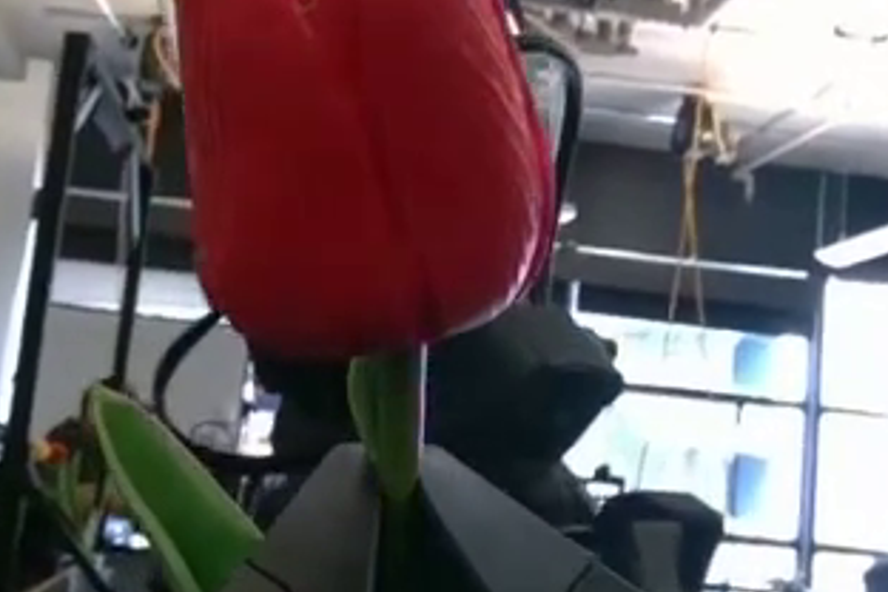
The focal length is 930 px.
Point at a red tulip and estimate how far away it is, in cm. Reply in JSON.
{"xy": [368, 149], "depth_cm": 8.6}
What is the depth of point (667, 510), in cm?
32.0
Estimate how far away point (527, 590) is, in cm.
7.0
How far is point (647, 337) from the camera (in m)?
4.761
